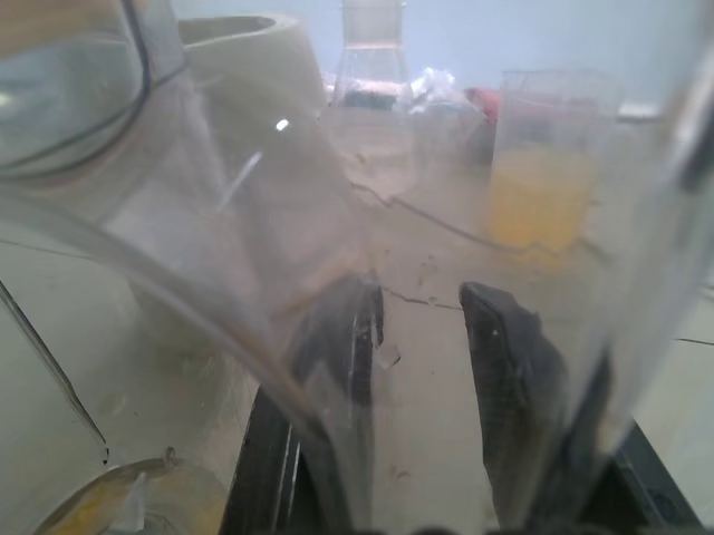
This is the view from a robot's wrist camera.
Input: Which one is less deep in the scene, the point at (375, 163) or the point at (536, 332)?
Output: point at (536, 332)
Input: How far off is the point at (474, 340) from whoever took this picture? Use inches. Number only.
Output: 3.2
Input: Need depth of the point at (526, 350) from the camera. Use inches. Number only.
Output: 2.8
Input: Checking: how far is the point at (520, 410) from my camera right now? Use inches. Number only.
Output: 2.7
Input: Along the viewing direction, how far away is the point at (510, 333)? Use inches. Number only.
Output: 2.9
